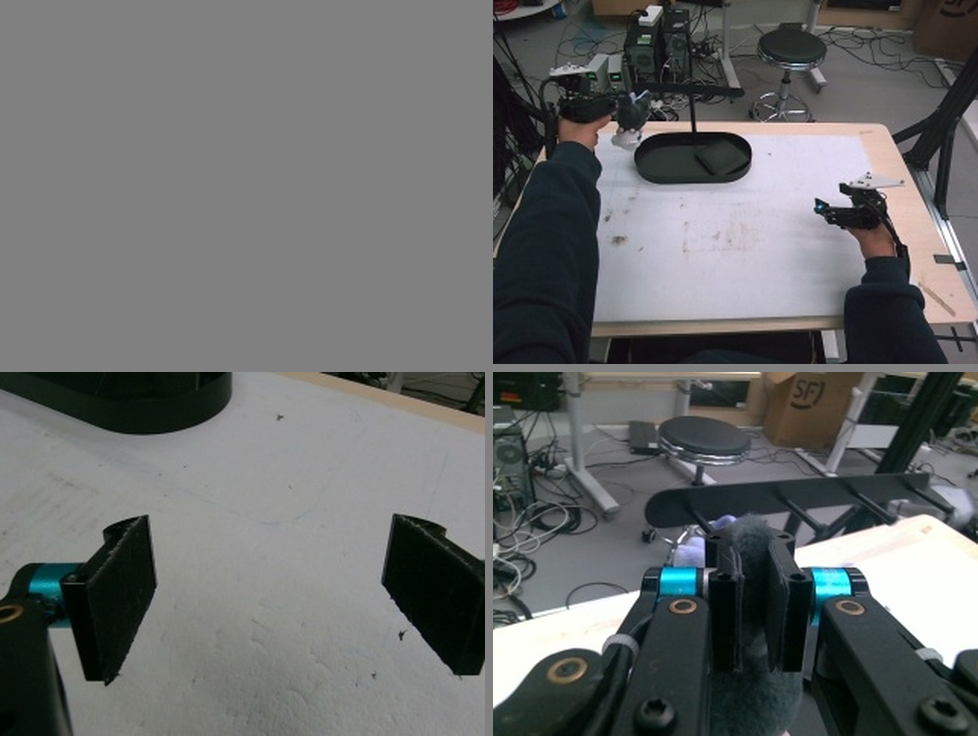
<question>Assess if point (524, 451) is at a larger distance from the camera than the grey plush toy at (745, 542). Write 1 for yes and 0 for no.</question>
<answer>1</answer>
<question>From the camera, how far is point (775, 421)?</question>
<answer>255.8 centimeters</answer>
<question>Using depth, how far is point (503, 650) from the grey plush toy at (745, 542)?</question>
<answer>29.6 centimeters</answer>
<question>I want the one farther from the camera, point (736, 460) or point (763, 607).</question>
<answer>point (736, 460)</answer>
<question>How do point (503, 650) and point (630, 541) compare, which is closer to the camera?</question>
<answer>point (503, 650)</answer>
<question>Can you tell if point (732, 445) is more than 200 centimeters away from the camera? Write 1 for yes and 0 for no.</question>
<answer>0</answer>
